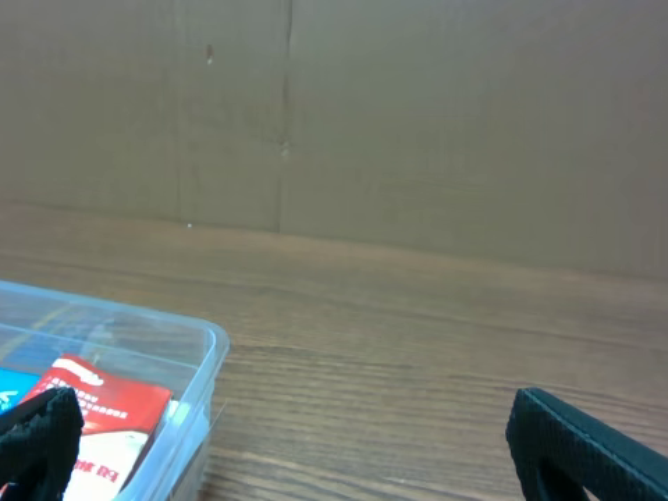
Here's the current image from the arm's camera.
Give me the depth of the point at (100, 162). 62.2 centimeters
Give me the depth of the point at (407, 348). 43.5 centimeters
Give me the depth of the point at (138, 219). 64.5 centimeters
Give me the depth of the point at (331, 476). 30.0 centimeters
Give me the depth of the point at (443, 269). 59.9 centimeters
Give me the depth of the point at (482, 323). 49.1 centimeters
